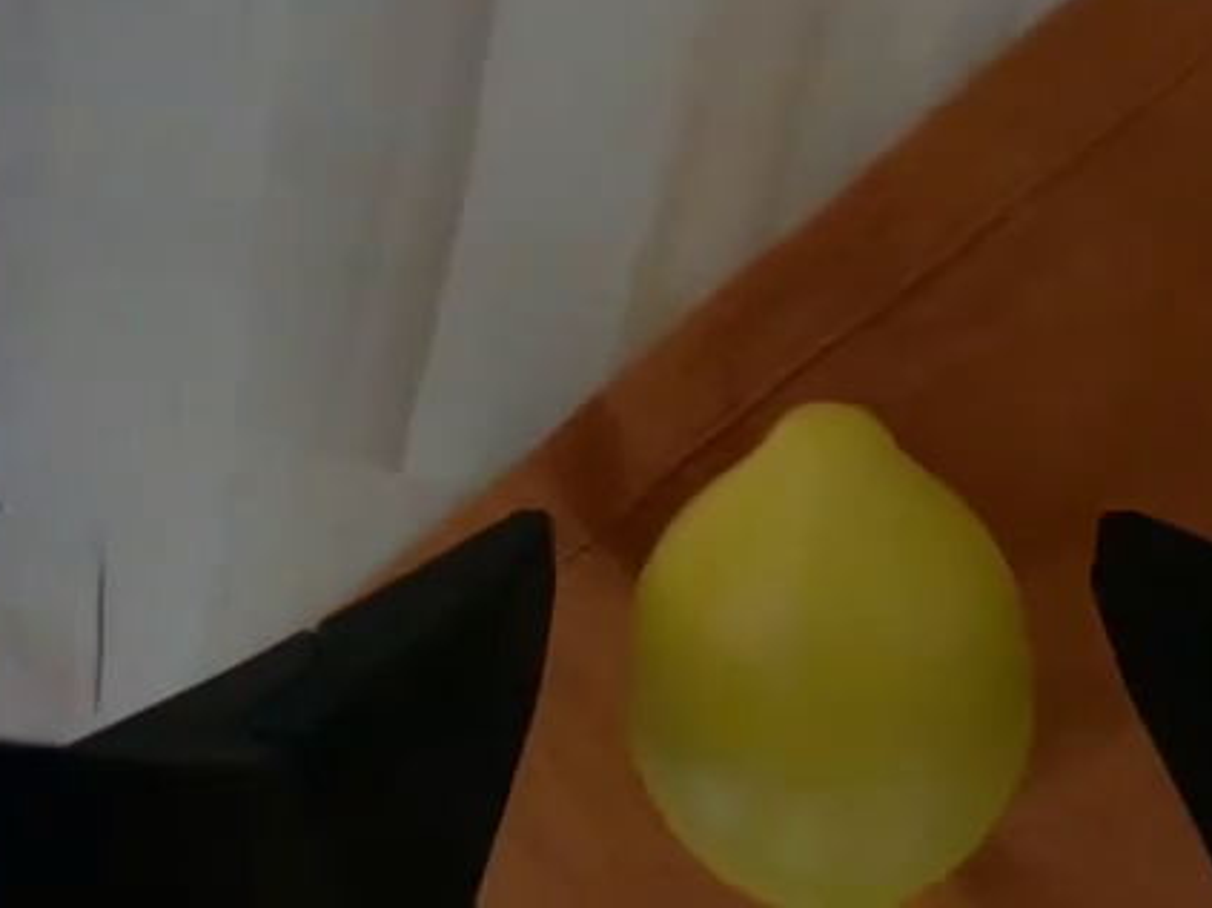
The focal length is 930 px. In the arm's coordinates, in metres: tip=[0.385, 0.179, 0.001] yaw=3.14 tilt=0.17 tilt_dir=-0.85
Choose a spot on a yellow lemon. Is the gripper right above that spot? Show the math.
Yellow lemon: pixel (832, 697)
Where the gripper would land: (831, 563)
Offset right in the picture ≈ 0.001 m
Offset up in the picture ≈ -0.002 m
Picture right, in the arm's axes = (cos(yaw), sin(yaw)) = (cos(3.14), sin(3.14)) = (-1.000, 0.002)
Picture up, in the arm's axes = (-sin(yaw), cos(yaw)) = (-0.002, -1.000)
Move = offset right · picture right + offset up · picture up = 0.001 · (-1.000, 0.002) + (-0.002) · (-0.002, -1.000) = (-0.001, 0.002) m
Target = tip + move = (0.385, 0.179) + (-0.001, 0.002) = (0.384, 0.181) m
Length of the move = √((-0.001)² + 0.002²) = 0.002 m
Lined up (within 0.02 m)? 0.002 < 0.02, so yes
